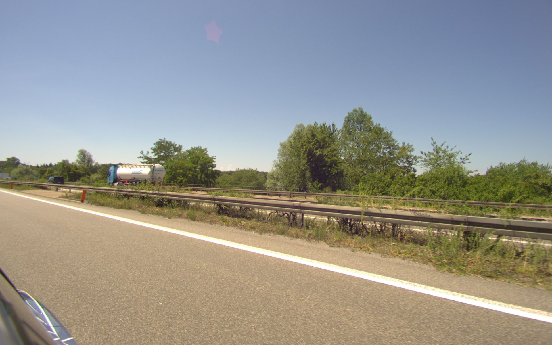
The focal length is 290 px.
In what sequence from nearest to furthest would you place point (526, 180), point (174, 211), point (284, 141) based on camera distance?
point (174, 211) → point (526, 180) → point (284, 141)

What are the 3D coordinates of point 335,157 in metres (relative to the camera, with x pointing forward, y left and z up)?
(33.79, -7.50, 1.65)

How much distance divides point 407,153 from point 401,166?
1.81 m

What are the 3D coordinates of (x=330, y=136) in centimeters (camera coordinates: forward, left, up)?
(3717, -763, 445)

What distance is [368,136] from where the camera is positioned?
106 ft

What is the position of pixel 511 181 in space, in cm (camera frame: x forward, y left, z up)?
(2591, -2170, -87)

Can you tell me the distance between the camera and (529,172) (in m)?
26.0

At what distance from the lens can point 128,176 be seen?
43547 millimetres

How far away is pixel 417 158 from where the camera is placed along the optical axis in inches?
1350

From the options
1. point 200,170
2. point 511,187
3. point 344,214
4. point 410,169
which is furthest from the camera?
point 200,170

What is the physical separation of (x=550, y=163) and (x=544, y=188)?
5458 millimetres

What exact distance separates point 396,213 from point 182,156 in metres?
53.1

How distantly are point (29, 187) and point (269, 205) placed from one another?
104ft

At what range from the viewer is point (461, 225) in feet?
18.6

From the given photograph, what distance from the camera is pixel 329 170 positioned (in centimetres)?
3359

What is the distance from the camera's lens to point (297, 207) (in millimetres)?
8302

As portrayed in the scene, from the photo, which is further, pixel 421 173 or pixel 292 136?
pixel 292 136

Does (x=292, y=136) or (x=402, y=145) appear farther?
(x=292, y=136)

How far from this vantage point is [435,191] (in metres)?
25.3

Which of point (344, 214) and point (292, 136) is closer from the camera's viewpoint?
point (344, 214)

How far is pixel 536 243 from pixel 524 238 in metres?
0.43

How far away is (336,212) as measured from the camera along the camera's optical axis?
7.45 m

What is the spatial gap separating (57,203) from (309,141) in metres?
26.0
